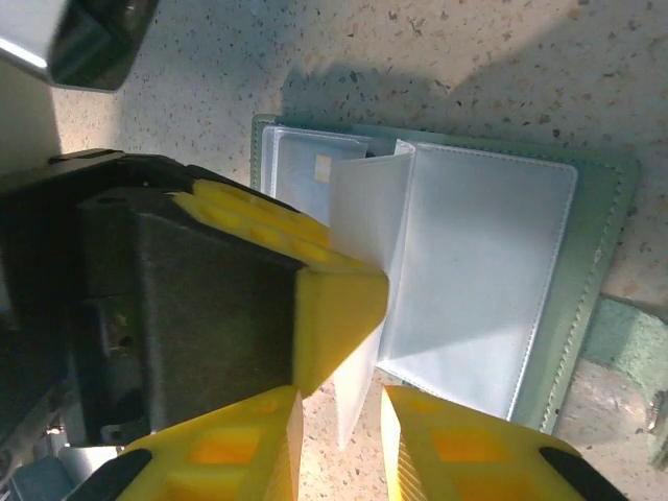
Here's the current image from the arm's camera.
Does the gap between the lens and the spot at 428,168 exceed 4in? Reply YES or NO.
YES
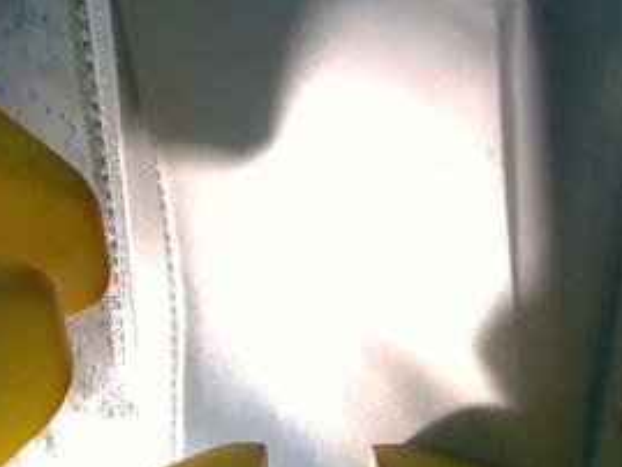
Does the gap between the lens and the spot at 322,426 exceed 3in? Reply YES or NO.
YES
